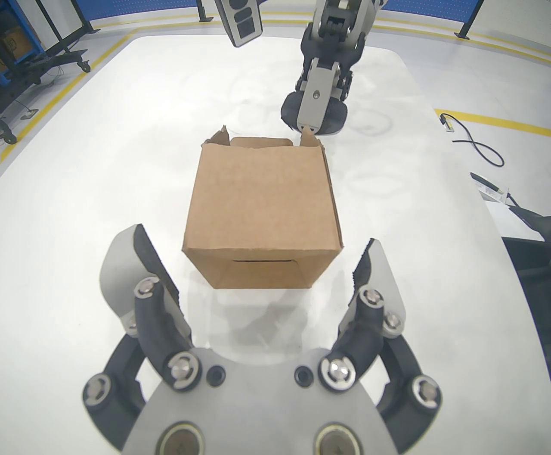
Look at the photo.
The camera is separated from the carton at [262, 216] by 10.9 centimeters.
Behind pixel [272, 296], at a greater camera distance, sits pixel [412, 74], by 137.8 centimeters.
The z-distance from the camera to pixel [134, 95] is 31.7 centimeters.
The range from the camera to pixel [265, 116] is 28.7 centimeters.
